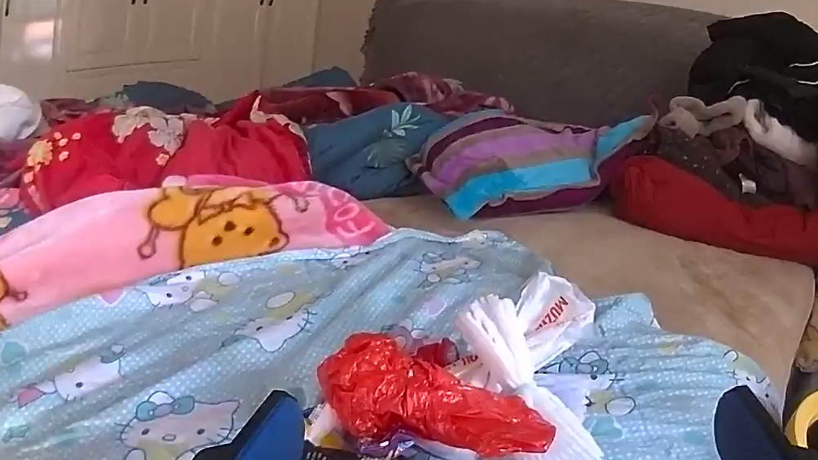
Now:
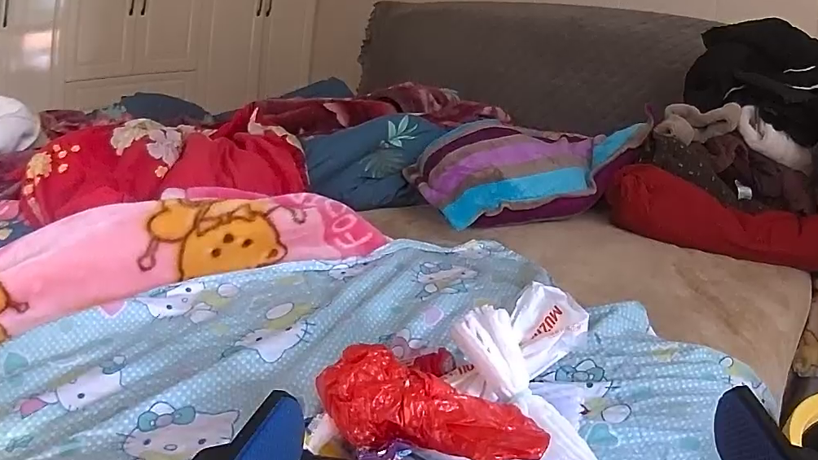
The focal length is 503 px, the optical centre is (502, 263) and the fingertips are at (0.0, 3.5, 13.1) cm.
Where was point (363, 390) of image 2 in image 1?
[366, 380]
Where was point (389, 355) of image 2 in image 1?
[393, 344]
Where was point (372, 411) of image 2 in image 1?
[375, 402]
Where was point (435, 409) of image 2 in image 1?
[439, 400]
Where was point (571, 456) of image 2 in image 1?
[576, 449]
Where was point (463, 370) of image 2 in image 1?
[466, 361]
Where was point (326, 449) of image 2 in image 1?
[327, 440]
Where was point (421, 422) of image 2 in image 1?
[424, 414]
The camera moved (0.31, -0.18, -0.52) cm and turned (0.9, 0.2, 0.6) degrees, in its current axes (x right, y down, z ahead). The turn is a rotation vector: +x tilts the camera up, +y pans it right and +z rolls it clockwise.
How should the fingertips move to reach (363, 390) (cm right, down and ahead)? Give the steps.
In image 1: (366, 380)
Lens distortion: small
Without the rotation = (366, 380) rotated by (-0.9, -0.2, -0.6) degrees = (365, 390)
Parallax in x = 365 - 363 = 2 px, too small to triangulate
Depth ≈ 28.8 cm
Right of the camera ≈ -8.3 cm
Down from the camera ≈ 7.6 cm
From the fingertips = (right, down, depth) - fingertips = (-8.3, 7.6, 28.8) - (0.0, 3.5, 13.1) = (-8.3, 4.1, 15.7) cm
Between the fingers? no
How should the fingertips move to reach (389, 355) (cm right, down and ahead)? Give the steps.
In image 1: (393, 344)
Lens distortion: small
Without the rotation = (393, 344) rotated by (-0.9, -0.2, -0.6) degrees = (392, 353)
Parallax in x = 392 - 389 = 3 px, too small to triangulate
Depth ≈ 31.5 cm
Right of the camera ≈ -7.2 cm
Down from the camera ≈ 5.9 cm
From the fingertips = (right, down, depth) - fingertips = (-7.2, 5.9, 31.5) - (0.0, 3.5, 13.1) = (-7.2, 2.4, 18.4) cm
Between the fingers? no
